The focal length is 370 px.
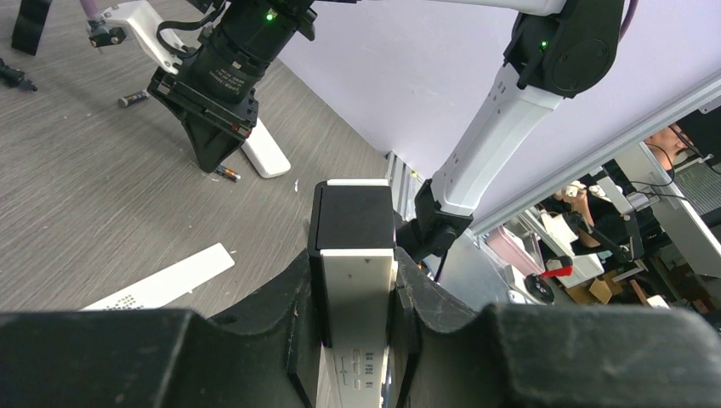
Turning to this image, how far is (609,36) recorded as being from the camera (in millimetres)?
322

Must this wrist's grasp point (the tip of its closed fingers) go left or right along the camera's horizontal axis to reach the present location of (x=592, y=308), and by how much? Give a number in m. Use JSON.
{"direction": "right", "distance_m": 0.025}

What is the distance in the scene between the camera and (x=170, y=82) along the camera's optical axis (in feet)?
1.089

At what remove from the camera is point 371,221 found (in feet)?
0.327

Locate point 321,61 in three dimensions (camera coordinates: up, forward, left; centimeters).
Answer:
(28.6, 73.1, 7.7)

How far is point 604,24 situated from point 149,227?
449 mm

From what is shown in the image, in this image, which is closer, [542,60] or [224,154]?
[542,60]

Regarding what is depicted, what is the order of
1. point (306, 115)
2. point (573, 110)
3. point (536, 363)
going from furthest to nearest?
point (573, 110), point (306, 115), point (536, 363)

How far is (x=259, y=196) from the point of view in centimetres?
47.3

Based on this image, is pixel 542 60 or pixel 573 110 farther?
pixel 573 110

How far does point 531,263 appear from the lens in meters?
0.952

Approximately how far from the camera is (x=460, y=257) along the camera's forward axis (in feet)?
2.569

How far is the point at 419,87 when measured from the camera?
0.744m

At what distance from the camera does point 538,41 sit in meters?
0.348

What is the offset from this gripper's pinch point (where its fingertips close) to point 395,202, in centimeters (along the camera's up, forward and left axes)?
(2.3, 57.3, -7.2)

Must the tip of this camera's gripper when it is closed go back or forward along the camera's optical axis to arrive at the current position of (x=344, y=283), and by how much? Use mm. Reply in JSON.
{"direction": "back", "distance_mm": 48}

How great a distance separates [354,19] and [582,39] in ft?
1.521

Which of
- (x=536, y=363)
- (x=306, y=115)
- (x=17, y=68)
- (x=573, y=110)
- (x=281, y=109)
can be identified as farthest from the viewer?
(x=573, y=110)

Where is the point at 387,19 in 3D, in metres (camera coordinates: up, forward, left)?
(0.343, 0.679, -0.050)

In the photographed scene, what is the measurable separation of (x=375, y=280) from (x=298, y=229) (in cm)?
39.9

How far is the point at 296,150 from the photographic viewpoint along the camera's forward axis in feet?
1.934

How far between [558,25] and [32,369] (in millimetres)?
408

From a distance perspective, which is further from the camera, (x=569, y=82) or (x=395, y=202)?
(x=395, y=202)

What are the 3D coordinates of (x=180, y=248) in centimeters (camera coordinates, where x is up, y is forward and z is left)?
(-4.3, 35.8, 17.6)

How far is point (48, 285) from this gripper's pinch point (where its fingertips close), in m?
0.259

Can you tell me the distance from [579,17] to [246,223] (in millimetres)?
388
